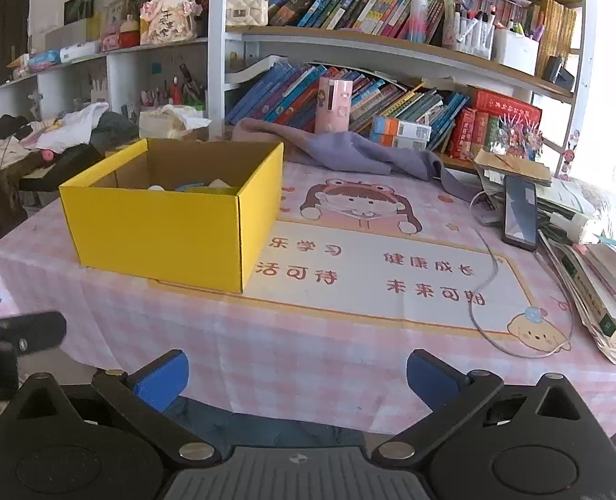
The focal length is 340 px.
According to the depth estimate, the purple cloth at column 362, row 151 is 74.1 centimetres from the camera.
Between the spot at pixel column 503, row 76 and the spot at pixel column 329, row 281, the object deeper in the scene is the spot at pixel column 503, row 76.
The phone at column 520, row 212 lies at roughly 55.1 centimetres from the camera.
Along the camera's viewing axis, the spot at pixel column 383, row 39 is 68.2 centimetres out.
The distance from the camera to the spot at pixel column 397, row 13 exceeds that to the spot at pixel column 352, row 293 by 29.2 centimetres.
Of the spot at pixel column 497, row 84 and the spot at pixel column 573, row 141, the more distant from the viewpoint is the spot at pixel column 497, row 84.
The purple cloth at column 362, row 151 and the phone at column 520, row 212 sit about 36.8 centimetres from each other.
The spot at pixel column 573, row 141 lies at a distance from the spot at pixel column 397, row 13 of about 54.7 centimetres.
